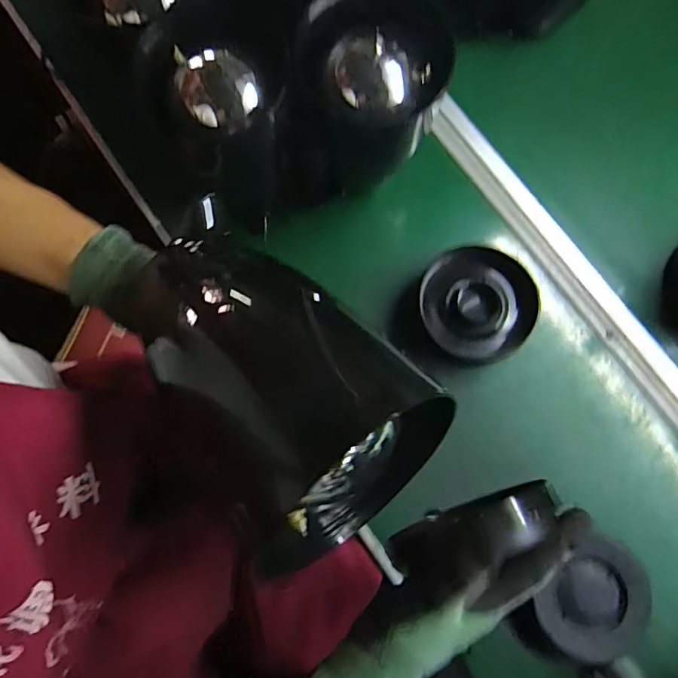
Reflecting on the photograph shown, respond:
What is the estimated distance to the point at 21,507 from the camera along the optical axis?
0.827ft

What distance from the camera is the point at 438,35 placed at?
1.365 feet

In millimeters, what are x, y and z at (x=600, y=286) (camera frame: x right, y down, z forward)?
(288, -58, 550)

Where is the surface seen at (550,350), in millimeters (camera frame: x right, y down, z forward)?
(229, 13, 543)

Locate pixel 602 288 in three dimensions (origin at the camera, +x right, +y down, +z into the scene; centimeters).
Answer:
(28.9, -5.6, 55.0)

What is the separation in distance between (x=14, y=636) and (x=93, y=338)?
416 mm

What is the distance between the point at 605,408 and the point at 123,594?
483 millimetres

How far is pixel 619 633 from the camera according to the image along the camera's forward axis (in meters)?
0.47

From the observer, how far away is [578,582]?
481 mm

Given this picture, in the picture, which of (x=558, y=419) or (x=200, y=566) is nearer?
(x=200, y=566)

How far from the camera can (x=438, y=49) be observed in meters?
0.42

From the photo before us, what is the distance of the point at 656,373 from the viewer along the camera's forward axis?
53.5 centimetres

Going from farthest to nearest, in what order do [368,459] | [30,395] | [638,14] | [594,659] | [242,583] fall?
[638,14], [594,659], [242,583], [368,459], [30,395]

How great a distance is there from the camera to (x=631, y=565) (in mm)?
481

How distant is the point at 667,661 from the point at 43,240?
2.186ft

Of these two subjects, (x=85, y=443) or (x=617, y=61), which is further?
(x=617, y=61)

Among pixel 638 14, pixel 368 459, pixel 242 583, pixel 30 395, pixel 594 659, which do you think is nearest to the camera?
pixel 30 395

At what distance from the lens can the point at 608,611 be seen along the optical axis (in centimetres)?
47.7

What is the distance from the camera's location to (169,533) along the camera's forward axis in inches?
15.49

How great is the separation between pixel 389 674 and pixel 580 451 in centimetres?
33.1

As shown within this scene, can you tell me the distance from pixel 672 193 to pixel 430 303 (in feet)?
1.03

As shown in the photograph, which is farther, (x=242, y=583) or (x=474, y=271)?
(x=474, y=271)

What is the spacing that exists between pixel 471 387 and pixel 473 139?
28.2 cm
